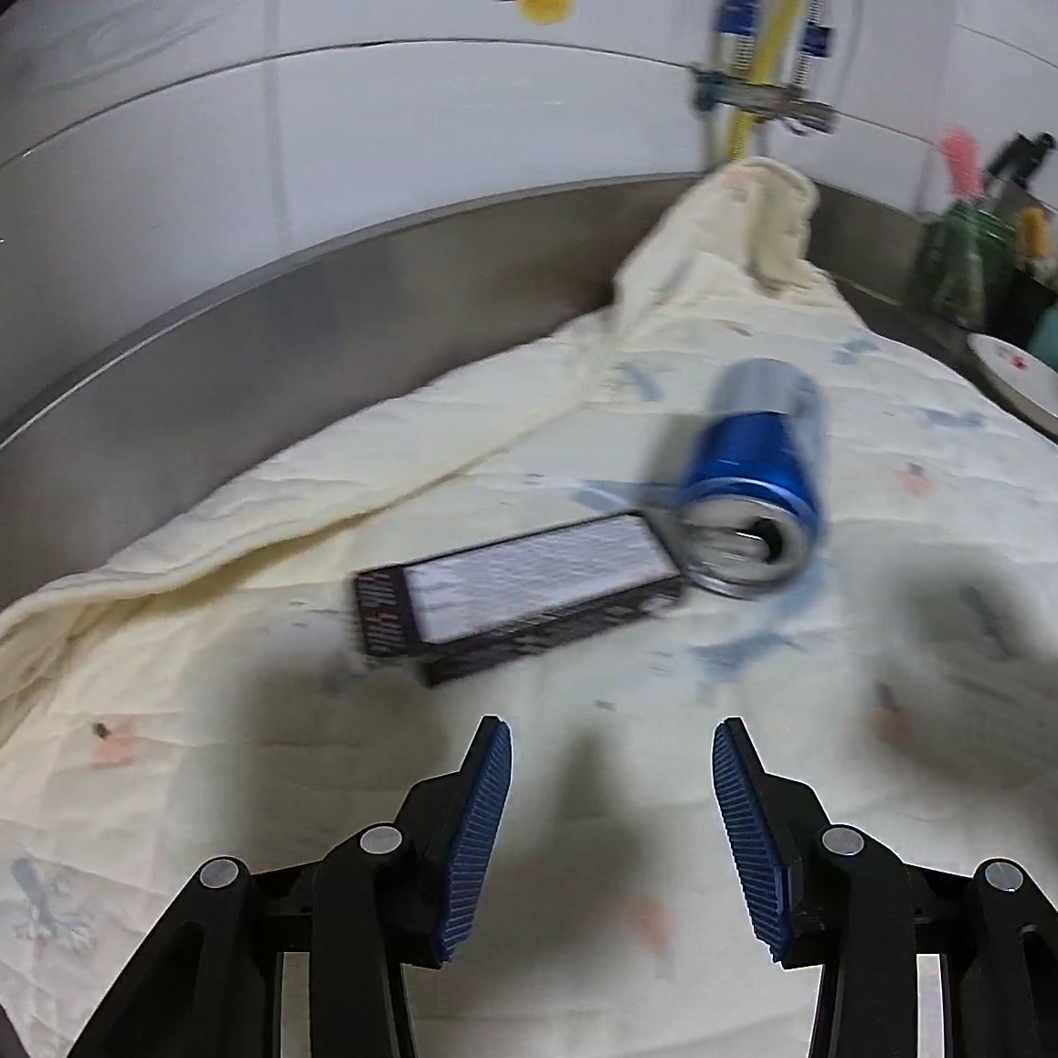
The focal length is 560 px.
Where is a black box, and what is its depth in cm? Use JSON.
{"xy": [478, 608], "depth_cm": 19.9}
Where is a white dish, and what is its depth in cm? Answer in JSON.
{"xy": [1031, 386], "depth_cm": 47.5}
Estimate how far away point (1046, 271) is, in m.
0.504
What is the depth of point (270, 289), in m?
0.187
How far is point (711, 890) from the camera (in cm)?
16.0
